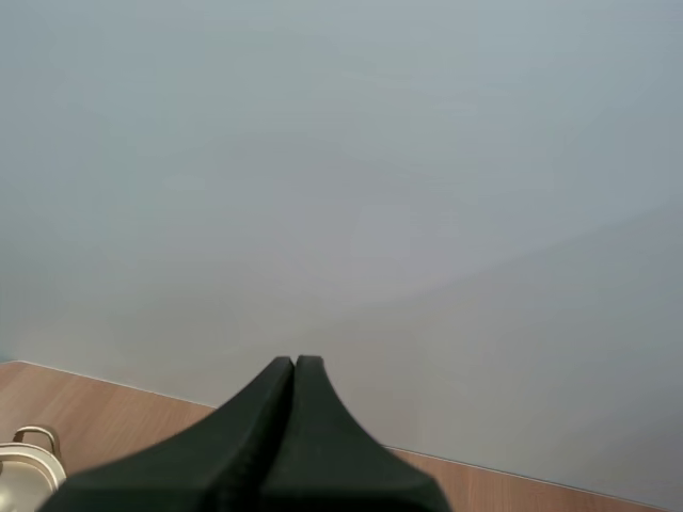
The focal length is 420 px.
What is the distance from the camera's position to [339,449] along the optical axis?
65mm

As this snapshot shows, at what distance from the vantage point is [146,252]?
1.474ft

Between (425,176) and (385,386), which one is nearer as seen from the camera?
(425,176)

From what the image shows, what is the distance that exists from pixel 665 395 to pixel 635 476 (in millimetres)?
165

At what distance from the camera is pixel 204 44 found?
12.08 inches

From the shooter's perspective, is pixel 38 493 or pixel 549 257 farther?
pixel 38 493

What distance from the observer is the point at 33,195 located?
432 millimetres

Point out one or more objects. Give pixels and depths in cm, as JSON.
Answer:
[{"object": "pot", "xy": [24, 464], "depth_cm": 50.1}]

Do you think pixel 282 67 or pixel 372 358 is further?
pixel 372 358

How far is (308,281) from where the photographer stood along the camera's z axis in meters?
0.430

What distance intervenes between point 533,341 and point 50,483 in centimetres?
57.5

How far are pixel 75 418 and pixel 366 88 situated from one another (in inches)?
25.29

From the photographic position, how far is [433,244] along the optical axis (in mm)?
372

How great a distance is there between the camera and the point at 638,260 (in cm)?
33.9

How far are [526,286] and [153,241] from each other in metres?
0.378

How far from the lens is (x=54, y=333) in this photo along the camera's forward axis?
607mm

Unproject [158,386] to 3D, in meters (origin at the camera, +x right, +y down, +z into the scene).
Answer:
(-0.289, 0.197, 0.641)

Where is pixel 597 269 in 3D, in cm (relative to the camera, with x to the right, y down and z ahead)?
(21.7, 0.8, 35.2)
